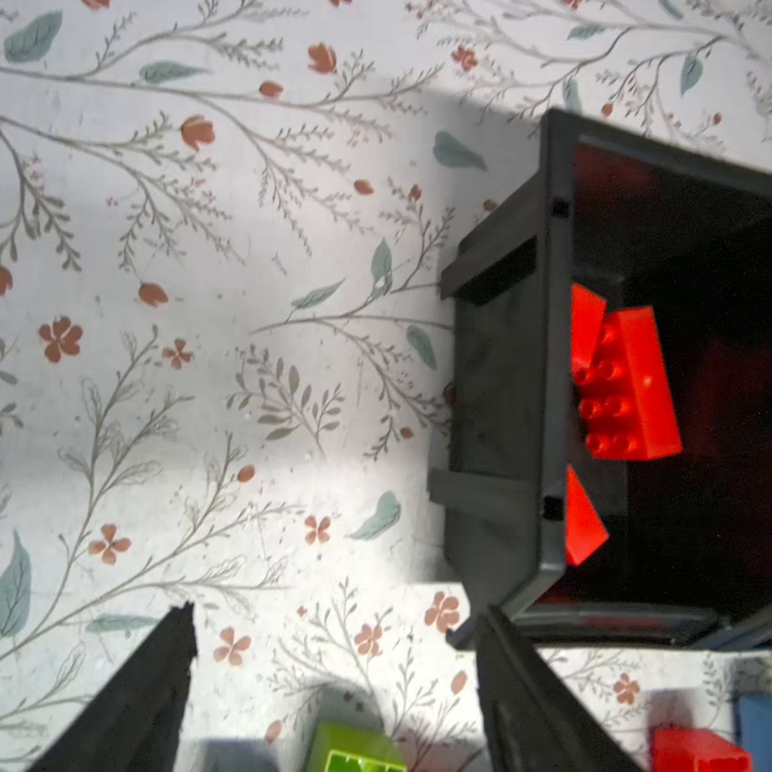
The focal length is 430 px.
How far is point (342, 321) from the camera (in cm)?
20.2
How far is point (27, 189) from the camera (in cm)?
17.9
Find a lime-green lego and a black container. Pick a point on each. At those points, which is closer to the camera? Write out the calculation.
Lime-green lego: at (346, 749), depth ≈ 16.3 cm
Black container: at (685, 234), depth ≈ 19.2 cm
Depths: 16.3 < 19.2
Closer to the camera: lime-green lego
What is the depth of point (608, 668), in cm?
21.1
